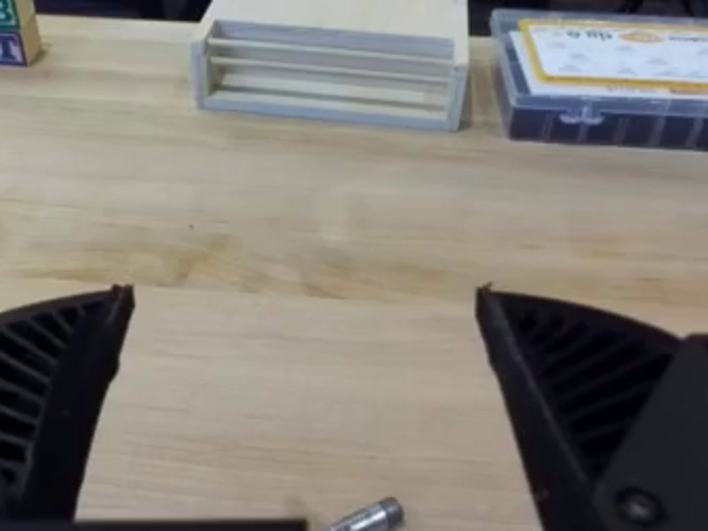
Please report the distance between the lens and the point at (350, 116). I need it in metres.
Approximately 0.53 metres.
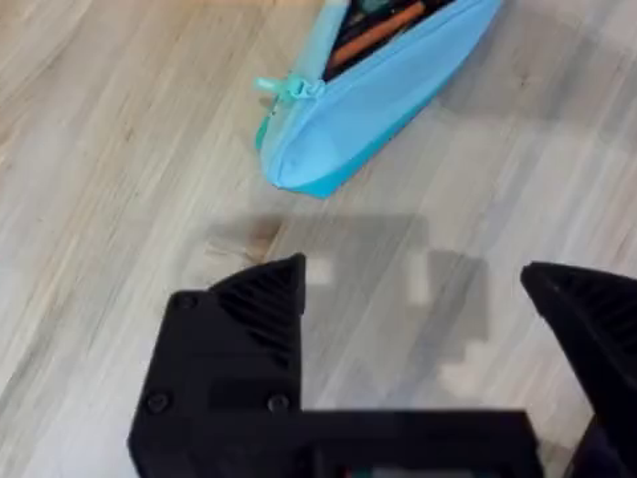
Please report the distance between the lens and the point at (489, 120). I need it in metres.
Approximately 0.40 metres.
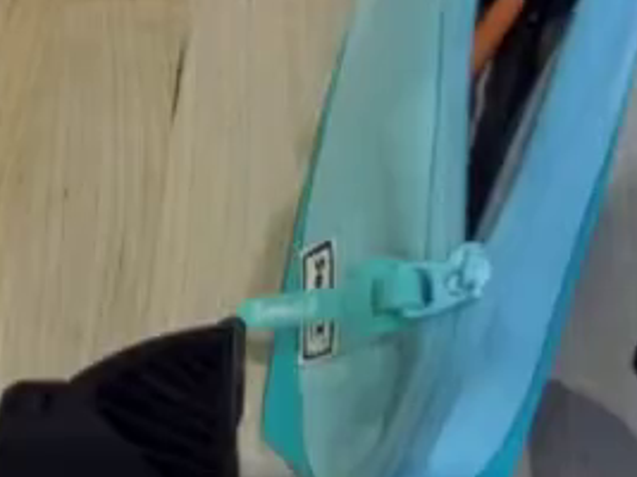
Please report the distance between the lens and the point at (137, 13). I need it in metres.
Approximately 0.33 metres.
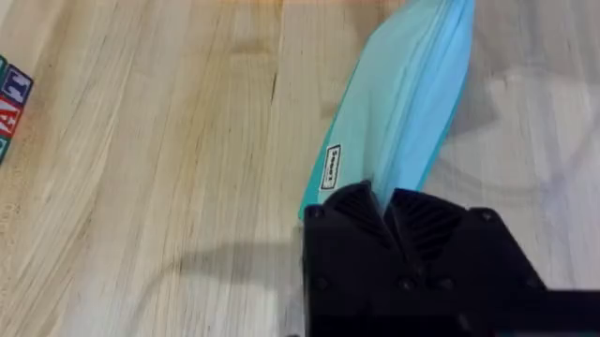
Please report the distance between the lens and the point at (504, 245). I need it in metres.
Approximately 0.12 metres.
